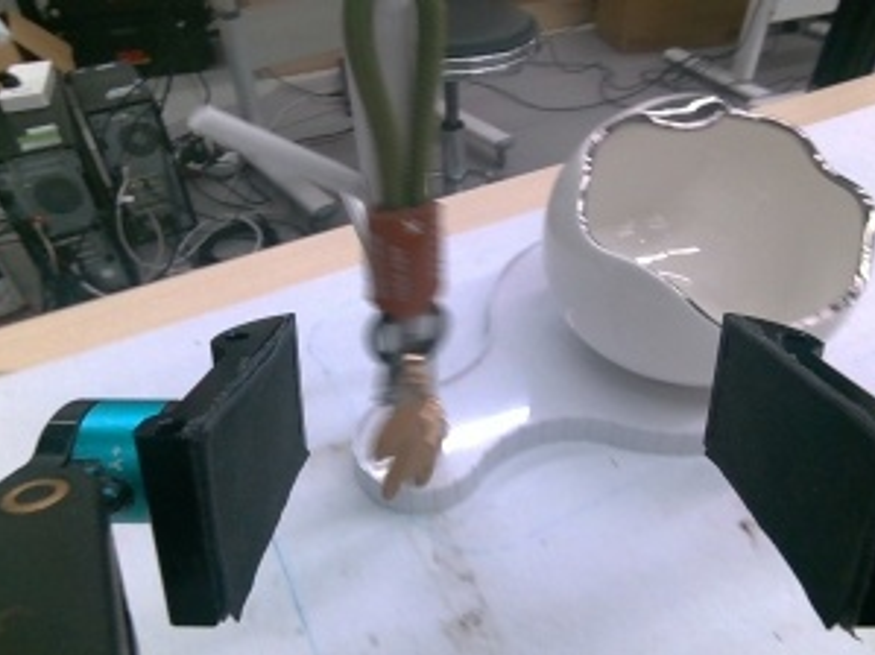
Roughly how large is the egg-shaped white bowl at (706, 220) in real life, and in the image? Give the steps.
Physical size ~ 12.3 cm
Opposite edges: (576, 150), (825, 336)
Size in pixels = sqrt((825 - 576)**2 + (336 - 150)**2) = 311 px
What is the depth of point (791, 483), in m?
0.087
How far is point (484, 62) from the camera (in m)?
1.046
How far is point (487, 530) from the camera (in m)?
0.256
